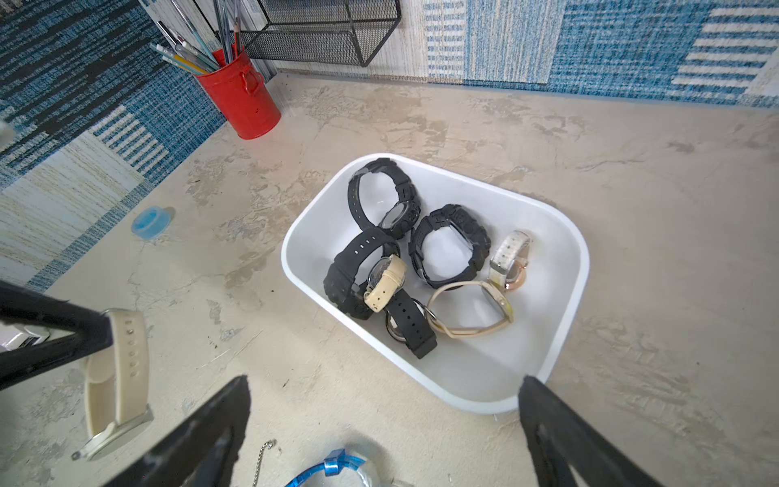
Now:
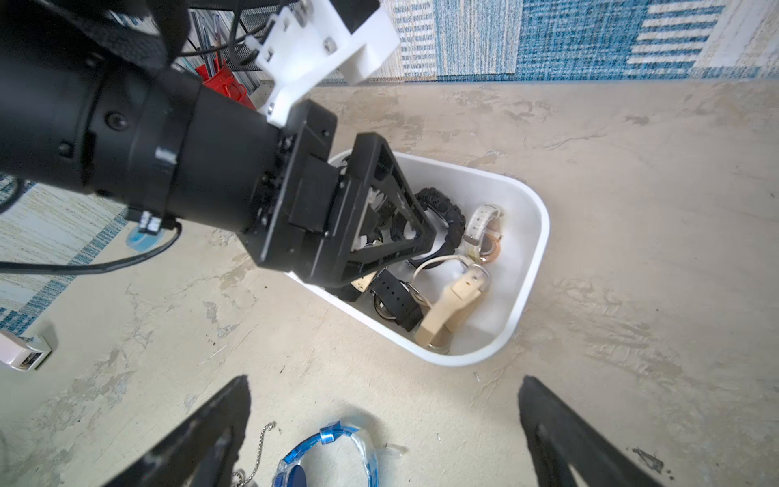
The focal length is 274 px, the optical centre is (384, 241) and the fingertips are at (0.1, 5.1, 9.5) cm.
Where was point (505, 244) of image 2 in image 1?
[532, 272]
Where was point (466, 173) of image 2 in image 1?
[497, 194]
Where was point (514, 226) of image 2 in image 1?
[546, 255]
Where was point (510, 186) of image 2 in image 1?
[545, 213]
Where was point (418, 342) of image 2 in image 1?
[428, 374]
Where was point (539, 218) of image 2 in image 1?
[578, 252]
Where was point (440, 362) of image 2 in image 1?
[453, 401]
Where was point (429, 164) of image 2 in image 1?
[454, 180]
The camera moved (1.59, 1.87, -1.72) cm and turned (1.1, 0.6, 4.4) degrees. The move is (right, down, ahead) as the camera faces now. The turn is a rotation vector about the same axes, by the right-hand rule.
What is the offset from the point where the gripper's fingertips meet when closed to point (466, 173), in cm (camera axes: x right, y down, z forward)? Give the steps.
Match in image 1: (497, 194)
Lens distortion: small
Without the rotation = (497, 194) rotated by (-1.1, -0.6, -4.4) degrees = (490, 191)
Parallax in x = 490 - 466 = 24 px
Pixels from centre = 490 - 384 = 106 px
Depth = (focal length * move right - pixels from centre * move ahead) / parallax = (274 * 1.59 - 106 * (-1.72)) / 24 = (435.66 - (-182.32)) / 24 = 617.98 / 24 = 25.7 cm
Right of the camera: about 7.7 cm
Down from the camera: about -6.0 cm
Offset = (right, down, depth) - fingertips = (7.7, -6.0, 25.7) - (0.1, 5.1, 9.5) = (7.6, -11.1, 16.2) cm
Between the fingers? no
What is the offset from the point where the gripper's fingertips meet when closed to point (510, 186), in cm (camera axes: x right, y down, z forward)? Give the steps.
Match in image 1: (545, 213)
Lens distortion: small
Without the rotation = (545, 213) rotated by (-1.1, -0.6, -4.4) degrees = (538, 206)
Parallax in x = 538 - 510 = 28 px
Pixels from centre = 538 - 384 = 154 px
Depth = (focal length * move right - pixels from centre * move ahead) / parallax = (274 * 1.59 - 154 * (-1.72)) / 28 = (435.66 - (-264.88)) / 28 = 700.54 / 28 = 25.0 cm
Right of the camera: about 11.5 cm
Down from the camera: about -4.7 cm
Offset = (right, down, depth) - fingertips = (11.5, -4.7, 25.0) - (0.1, 5.1, 9.5) = (11.4, -9.8, 15.5) cm
Between the fingers? no
